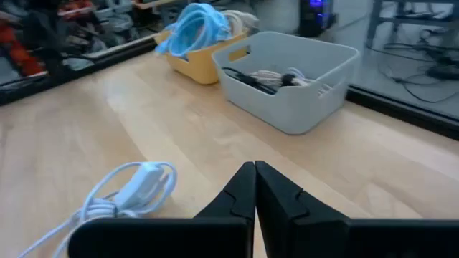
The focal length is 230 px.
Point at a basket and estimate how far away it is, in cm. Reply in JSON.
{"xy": [292, 110], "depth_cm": 29.1}
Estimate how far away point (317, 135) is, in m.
0.317
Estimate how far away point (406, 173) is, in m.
0.250
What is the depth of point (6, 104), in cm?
57.0
